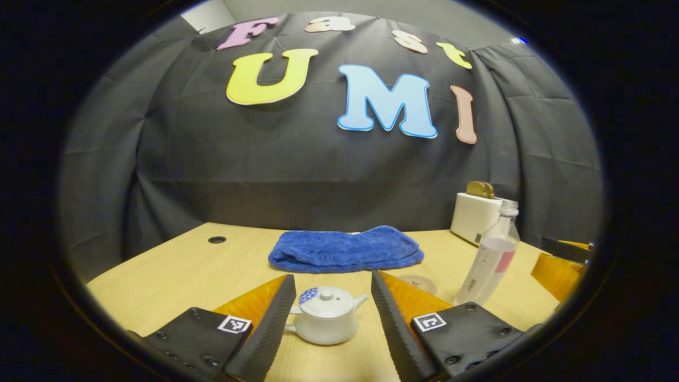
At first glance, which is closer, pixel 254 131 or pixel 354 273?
pixel 354 273

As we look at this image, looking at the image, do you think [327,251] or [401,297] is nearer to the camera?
[401,297]

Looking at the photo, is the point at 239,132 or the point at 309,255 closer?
the point at 309,255

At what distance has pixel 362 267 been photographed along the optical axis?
36.4 centimetres

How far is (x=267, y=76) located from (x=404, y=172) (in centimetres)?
65.2

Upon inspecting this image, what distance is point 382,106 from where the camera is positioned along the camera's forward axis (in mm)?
577

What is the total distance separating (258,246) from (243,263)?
0.365 ft

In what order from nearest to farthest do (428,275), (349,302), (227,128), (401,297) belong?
(401,297), (349,302), (428,275), (227,128)

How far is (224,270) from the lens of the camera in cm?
30.3

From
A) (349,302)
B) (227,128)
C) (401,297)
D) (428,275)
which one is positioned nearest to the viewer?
(401,297)

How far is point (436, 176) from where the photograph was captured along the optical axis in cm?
62.7

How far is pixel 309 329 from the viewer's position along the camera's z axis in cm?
14.9

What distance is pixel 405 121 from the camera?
587 millimetres

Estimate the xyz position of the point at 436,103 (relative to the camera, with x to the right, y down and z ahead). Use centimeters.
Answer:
(40.0, -40.9, 59.4)

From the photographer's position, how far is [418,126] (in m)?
0.592

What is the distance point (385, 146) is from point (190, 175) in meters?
0.735

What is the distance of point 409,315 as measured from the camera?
70 mm

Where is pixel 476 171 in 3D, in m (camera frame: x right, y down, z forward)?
(0.607, -0.101, 0.642)

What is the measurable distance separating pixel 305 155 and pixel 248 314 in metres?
0.552

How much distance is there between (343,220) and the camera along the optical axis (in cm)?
62.4

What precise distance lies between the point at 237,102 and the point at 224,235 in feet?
1.751

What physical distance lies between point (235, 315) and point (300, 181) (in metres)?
0.536

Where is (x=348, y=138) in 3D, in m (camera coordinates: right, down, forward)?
(0.032, -0.199, 0.583)
